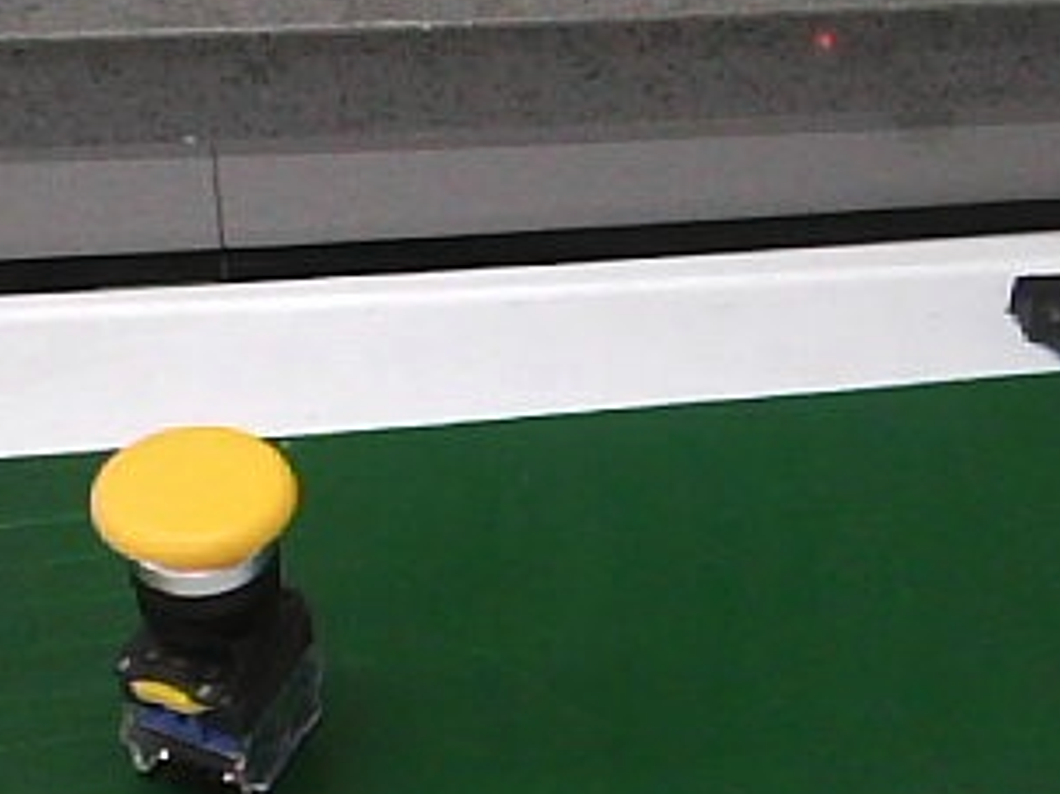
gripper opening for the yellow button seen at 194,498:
4 cm.
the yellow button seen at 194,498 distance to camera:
32 cm.
